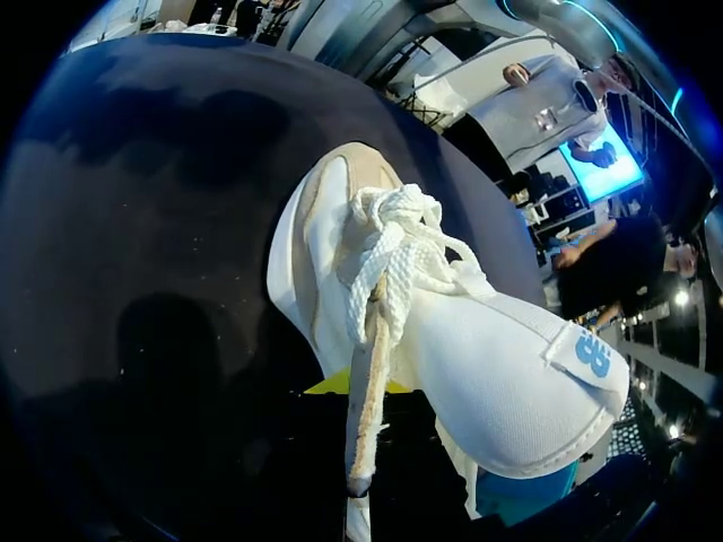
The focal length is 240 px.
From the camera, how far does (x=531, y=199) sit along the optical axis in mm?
2665

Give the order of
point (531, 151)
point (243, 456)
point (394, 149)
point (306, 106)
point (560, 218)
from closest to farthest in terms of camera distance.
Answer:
point (243, 456) → point (306, 106) → point (394, 149) → point (531, 151) → point (560, 218)

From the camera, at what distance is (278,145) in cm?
18.7

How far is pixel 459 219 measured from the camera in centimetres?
34.0

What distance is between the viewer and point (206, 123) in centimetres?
14.8

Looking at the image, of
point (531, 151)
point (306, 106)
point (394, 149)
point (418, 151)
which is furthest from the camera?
point (531, 151)

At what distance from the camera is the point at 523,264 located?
52.2 cm

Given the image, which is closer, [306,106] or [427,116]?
[306,106]

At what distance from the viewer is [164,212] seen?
0.118 metres

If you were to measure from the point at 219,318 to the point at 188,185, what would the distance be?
0.100 metres

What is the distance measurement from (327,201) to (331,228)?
19mm

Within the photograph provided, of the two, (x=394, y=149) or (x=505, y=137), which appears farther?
(x=505, y=137)

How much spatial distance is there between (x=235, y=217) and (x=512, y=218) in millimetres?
703

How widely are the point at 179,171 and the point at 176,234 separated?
0.054 meters

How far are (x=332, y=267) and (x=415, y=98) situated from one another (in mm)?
2523

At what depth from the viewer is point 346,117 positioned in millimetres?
257

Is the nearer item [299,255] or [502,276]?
[299,255]

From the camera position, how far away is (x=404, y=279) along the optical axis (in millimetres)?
81

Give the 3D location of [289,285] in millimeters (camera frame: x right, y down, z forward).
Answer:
(-41, 5, 137)

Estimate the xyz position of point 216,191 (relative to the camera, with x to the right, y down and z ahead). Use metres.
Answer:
(-0.105, -0.063, 0.144)

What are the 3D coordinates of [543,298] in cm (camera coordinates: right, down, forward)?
(59.8, 7.1, 60.4)

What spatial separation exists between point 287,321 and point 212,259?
6.5 centimetres

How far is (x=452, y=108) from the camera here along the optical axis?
179.6 centimetres
